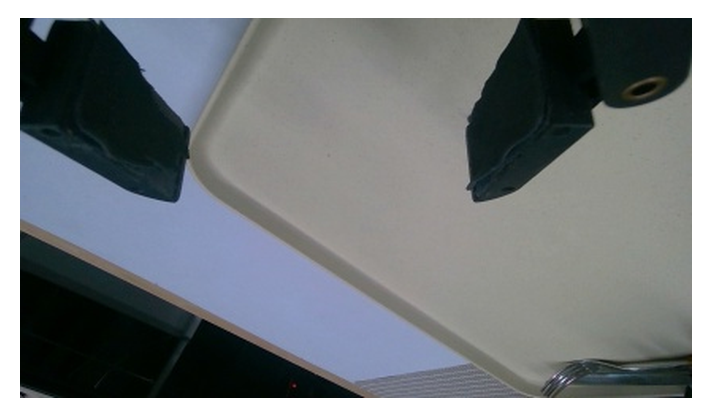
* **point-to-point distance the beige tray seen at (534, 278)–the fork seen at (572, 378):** 15 cm.
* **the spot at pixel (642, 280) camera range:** 20 cm.
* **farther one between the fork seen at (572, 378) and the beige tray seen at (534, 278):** The fork.
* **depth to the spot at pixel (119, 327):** 140 cm.
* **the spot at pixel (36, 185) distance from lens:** 29 cm.
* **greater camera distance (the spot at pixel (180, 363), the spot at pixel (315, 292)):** The spot at pixel (180, 363).
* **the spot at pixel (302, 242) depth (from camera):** 24 cm.
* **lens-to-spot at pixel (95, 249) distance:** 35 cm.
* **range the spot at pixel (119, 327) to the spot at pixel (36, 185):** 141 cm.
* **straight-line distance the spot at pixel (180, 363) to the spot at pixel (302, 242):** 152 cm.
